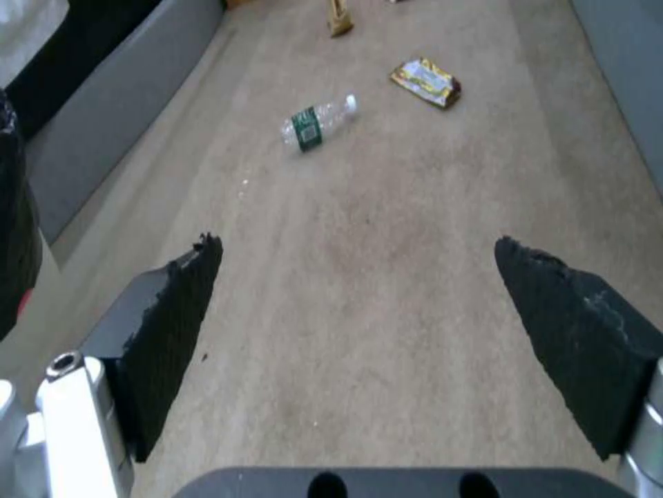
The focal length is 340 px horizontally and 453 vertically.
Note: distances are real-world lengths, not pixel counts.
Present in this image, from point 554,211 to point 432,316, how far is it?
21.8 cm

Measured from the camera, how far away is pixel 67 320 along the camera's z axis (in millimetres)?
716

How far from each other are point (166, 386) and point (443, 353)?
400mm

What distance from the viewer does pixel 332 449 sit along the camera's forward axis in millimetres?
415

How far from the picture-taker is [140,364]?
0.251ft

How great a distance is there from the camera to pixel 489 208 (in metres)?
0.527

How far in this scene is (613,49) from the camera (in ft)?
1.809

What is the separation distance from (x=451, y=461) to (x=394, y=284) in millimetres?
198

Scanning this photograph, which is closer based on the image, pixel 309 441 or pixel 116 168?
pixel 309 441

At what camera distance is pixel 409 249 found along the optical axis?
536 mm

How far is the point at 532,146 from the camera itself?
0.564 m

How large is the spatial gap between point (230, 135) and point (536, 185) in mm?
736

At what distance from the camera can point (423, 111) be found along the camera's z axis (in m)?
0.707

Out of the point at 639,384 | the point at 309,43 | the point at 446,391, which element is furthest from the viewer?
the point at 309,43

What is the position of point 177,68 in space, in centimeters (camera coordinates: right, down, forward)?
(-56.0, -49.8, 121.1)

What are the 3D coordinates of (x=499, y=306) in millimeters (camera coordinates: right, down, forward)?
(221, 54, 443)

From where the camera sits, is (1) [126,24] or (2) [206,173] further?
(1) [126,24]

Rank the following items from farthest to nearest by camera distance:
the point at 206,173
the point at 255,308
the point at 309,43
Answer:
1. the point at 309,43
2. the point at 206,173
3. the point at 255,308

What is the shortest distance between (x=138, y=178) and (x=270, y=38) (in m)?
0.587

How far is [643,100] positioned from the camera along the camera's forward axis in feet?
1.561

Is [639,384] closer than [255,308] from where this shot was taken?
Yes

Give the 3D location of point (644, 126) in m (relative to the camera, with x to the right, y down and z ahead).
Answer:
(0.445, -0.133, 0.477)

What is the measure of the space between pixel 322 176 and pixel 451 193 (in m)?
0.261
